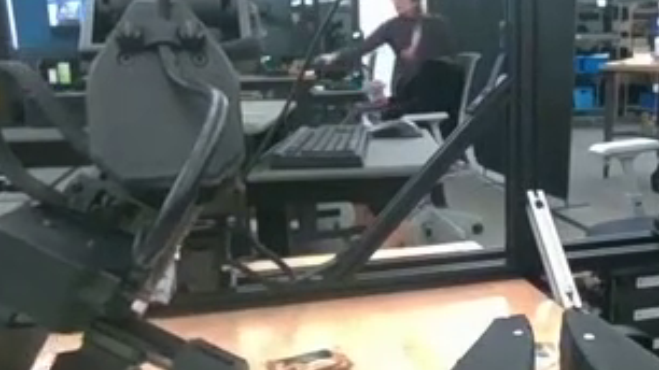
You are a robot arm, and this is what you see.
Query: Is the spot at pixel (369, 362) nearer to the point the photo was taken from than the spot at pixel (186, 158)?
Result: Nope.
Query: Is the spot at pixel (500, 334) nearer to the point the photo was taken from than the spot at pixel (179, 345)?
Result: Yep.
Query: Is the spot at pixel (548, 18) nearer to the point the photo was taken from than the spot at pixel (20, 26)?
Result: Yep.
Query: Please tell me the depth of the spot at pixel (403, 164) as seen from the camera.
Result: 128.0 centimeters.
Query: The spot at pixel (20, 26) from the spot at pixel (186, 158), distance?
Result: 105.7 centimeters.
